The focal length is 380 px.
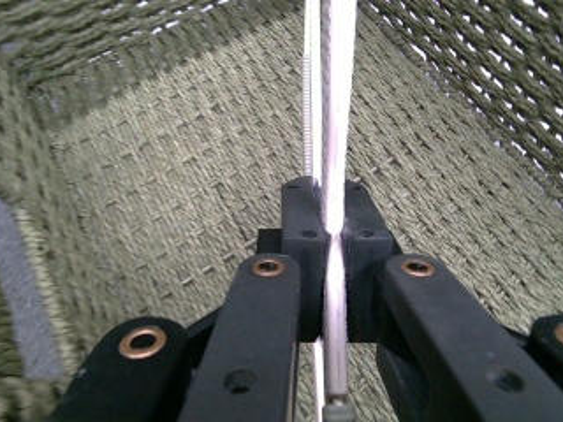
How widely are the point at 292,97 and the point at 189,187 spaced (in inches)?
3.69

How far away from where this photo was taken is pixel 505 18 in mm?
195

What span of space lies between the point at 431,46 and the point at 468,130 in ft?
0.20

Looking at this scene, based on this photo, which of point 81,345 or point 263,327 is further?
point 81,345

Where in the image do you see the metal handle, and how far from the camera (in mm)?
[336, 132], 81 mm

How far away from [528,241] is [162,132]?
0.24m

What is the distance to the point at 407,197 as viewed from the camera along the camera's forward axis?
227 mm

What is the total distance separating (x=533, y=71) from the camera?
0.641 ft

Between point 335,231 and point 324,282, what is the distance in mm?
12

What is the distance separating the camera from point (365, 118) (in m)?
0.25

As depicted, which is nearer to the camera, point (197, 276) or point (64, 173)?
point (197, 276)

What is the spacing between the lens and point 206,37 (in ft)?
0.95

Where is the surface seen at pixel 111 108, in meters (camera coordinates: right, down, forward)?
(-0.118, -0.072, 0.269)

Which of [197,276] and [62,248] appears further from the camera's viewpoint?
[197,276]

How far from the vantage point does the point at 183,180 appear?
24.3 cm

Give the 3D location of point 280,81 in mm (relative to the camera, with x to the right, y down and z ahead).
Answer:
(0, -91, 270)

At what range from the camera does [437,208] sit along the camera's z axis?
8.77 inches

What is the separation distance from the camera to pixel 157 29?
0.29 metres
